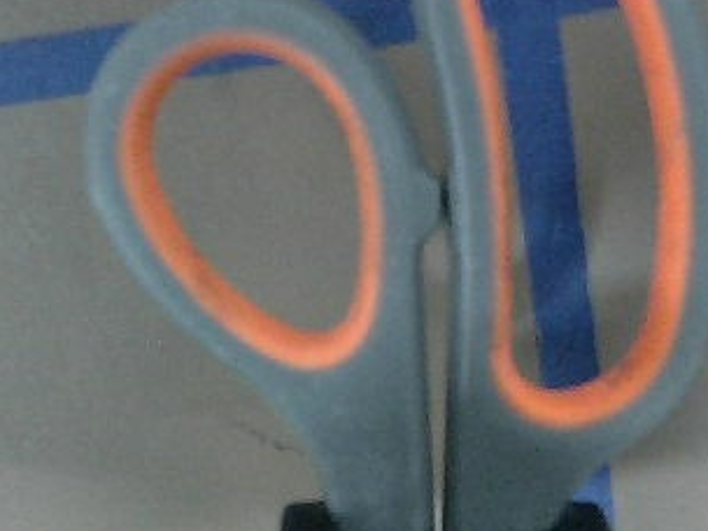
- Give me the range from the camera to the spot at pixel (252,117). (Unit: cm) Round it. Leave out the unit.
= 18
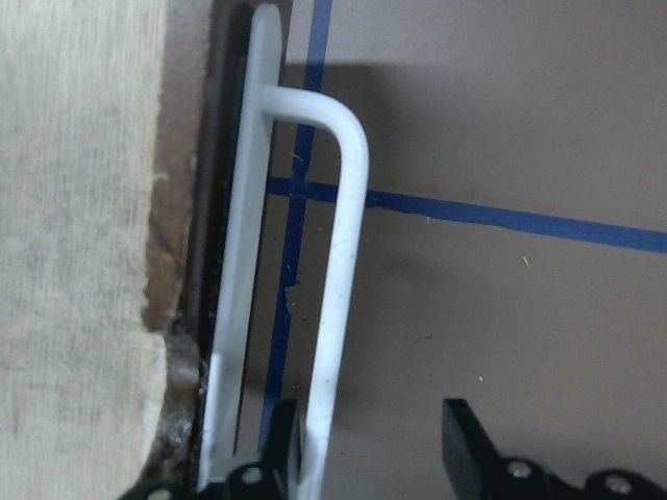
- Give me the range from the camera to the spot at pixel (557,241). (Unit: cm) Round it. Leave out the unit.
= 24
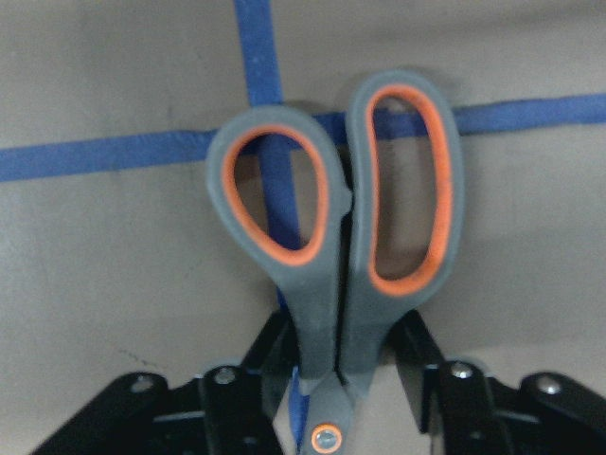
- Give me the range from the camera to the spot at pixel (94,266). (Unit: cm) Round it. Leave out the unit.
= 14
